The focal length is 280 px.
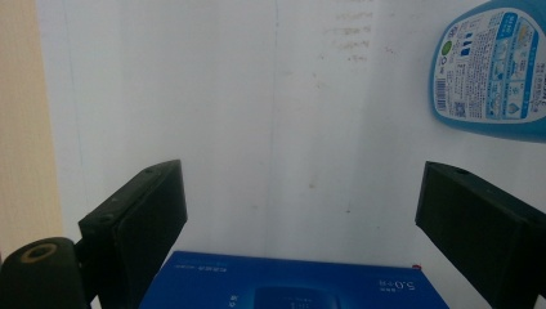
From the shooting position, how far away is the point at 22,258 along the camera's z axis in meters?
0.056

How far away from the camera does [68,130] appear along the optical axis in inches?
10.74

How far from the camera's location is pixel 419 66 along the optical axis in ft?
0.814

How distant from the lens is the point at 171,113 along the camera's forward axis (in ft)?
0.871

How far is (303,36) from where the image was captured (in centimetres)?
24.6

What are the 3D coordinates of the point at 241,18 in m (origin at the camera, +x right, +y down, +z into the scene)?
(-0.028, -0.120, 0.245)

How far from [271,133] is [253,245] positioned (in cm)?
12.0

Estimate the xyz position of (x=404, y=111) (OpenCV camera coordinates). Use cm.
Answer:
(12.1, -4.0, 25.7)

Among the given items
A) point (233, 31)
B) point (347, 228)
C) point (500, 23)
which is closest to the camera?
point (500, 23)

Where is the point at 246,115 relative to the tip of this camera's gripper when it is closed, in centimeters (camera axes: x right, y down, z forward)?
(-3.5, -4.5, 14.9)

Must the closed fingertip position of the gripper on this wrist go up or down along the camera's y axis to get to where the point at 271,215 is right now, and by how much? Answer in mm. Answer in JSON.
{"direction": "down", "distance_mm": 54}

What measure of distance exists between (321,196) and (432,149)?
0.114 m

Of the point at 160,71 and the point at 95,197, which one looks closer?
the point at 160,71

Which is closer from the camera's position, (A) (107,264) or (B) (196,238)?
(A) (107,264)

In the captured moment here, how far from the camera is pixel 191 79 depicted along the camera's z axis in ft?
0.845

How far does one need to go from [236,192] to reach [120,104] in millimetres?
139

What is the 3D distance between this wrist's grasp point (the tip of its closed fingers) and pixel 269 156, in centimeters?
15.8

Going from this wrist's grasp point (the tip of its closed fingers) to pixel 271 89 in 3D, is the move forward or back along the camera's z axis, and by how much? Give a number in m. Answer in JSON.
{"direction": "forward", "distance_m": 0.143}

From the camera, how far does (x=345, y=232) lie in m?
0.286

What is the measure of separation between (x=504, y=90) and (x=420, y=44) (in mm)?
95

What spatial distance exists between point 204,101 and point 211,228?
13.0cm

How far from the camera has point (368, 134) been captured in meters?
0.263

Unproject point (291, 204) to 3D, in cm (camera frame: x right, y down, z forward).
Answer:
(1.9, 4.9, 28.1)

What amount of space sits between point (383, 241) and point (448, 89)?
0.158m

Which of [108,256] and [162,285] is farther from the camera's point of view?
[162,285]

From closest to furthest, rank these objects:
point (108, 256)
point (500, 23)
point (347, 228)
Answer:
point (108, 256), point (500, 23), point (347, 228)

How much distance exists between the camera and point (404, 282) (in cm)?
27.0
